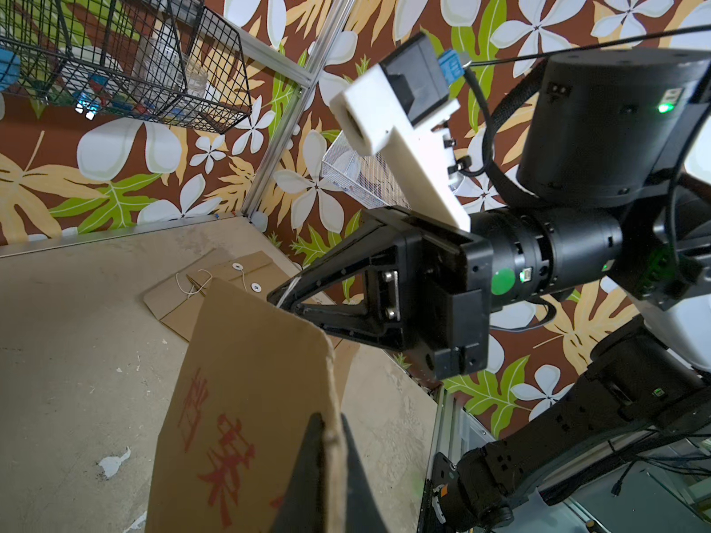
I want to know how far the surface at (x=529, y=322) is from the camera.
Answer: Depth: 703mm.
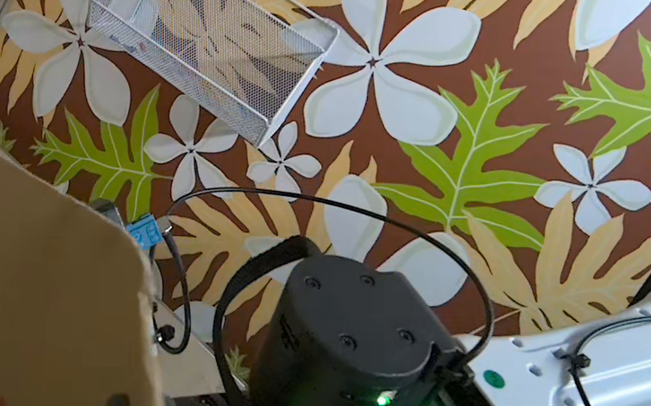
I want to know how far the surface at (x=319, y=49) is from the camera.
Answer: Depth: 717mm.
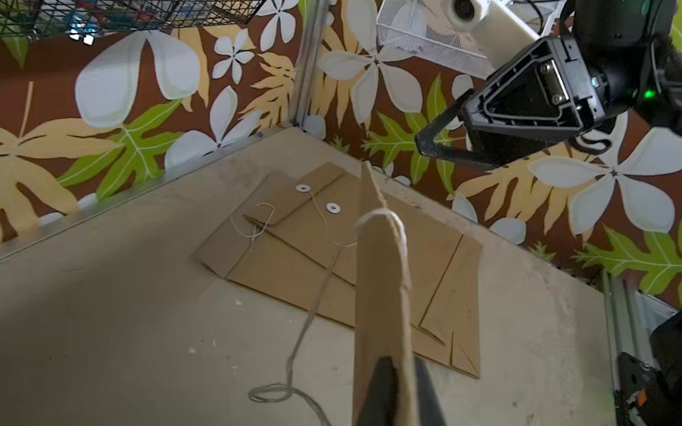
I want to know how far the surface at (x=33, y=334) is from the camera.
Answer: Depth: 454mm.
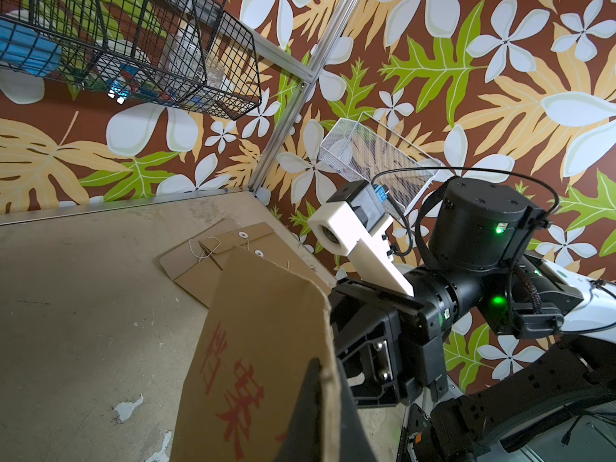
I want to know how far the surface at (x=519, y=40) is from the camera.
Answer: Depth: 517mm.
